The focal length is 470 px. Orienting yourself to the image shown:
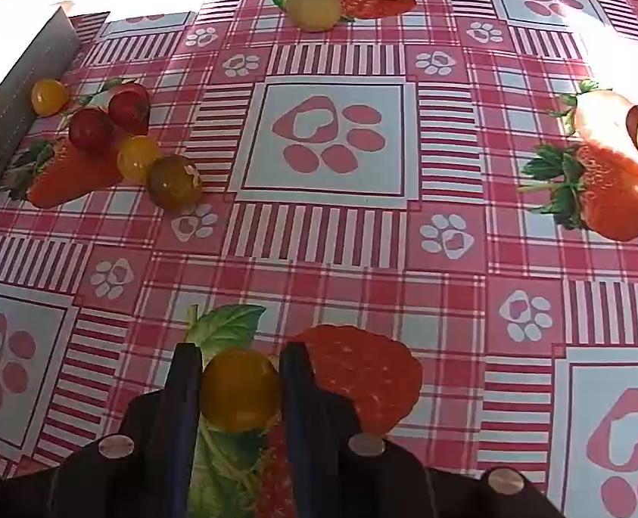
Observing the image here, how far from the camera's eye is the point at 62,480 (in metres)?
0.06

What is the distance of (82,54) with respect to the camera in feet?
0.81

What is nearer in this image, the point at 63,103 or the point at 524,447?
the point at 524,447

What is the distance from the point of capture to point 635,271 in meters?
0.15

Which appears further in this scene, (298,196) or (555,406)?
(298,196)

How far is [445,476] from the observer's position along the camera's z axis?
73mm

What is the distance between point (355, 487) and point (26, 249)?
18.2cm

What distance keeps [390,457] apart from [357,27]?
8.39 inches

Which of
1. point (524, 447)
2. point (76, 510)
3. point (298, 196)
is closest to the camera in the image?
point (76, 510)

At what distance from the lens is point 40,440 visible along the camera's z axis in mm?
141

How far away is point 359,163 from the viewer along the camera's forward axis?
0.18 meters

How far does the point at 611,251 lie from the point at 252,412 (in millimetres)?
140

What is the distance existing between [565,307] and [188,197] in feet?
0.47

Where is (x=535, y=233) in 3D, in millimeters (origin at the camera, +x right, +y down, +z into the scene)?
(80, -9, 159)

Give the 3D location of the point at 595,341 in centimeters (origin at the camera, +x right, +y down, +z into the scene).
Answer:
(9.7, 2.8, 13.9)

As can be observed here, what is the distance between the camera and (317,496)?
67 millimetres

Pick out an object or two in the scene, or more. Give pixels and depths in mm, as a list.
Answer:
- yellow cherry tomato [240, 389]: 103 mm

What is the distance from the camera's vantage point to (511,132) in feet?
0.59
